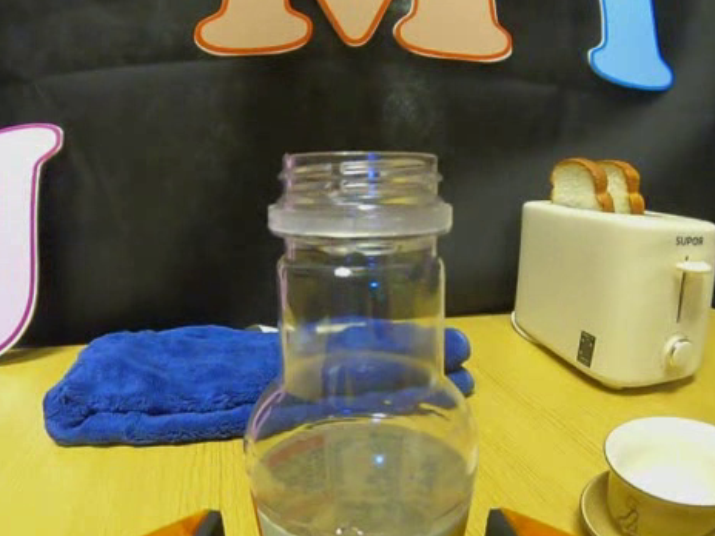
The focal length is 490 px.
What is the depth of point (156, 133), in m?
0.441
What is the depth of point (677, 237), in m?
0.341
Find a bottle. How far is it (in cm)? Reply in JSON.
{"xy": [359, 427], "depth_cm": 10.0}
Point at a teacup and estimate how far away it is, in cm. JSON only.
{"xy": [688, 470], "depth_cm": 20.7}
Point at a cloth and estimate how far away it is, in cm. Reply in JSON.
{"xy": [161, 385], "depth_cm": 35.5}
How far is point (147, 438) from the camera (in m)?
0.326
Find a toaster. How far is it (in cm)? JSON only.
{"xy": [612, 296], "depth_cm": 37.4}
